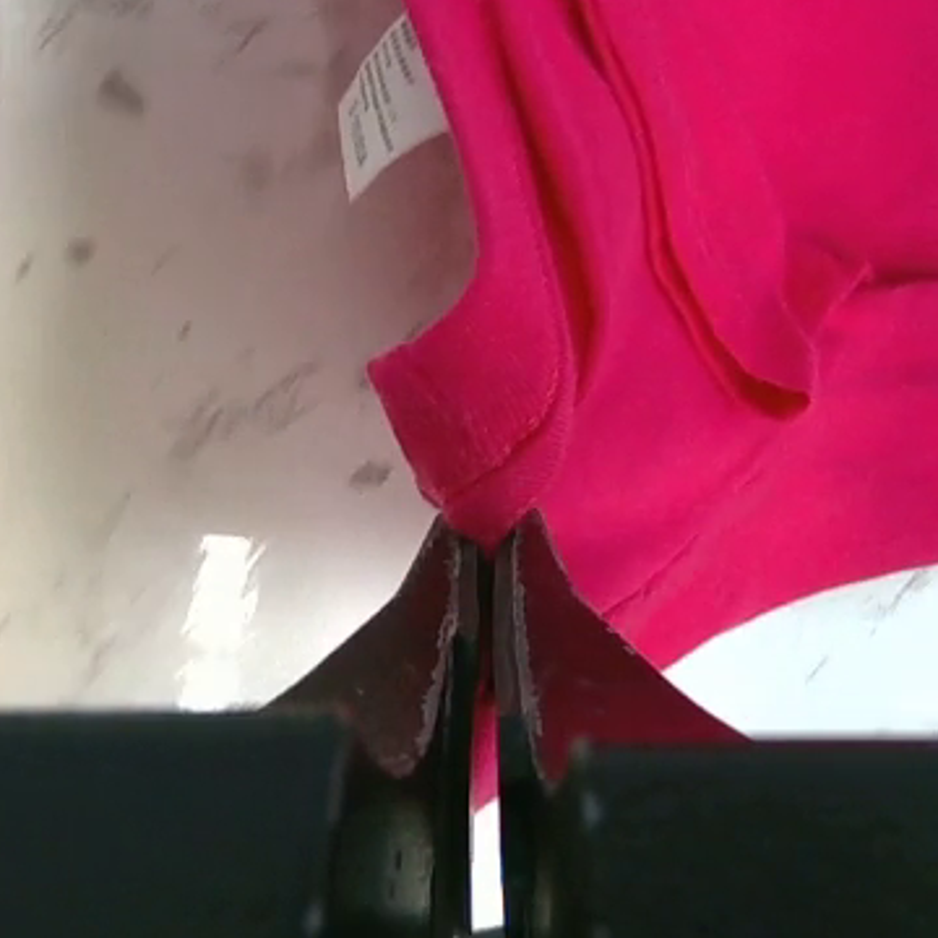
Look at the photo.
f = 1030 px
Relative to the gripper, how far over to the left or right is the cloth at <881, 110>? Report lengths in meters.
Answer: Just about 0.12 meters to the right.
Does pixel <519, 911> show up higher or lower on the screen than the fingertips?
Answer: Pixel <519, 911> is lower in the image.
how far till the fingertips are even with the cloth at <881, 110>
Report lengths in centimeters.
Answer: 19 centimeters along the approach axis.
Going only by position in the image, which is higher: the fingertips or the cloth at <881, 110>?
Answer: The cloth at <881, 110> is higher in the image.
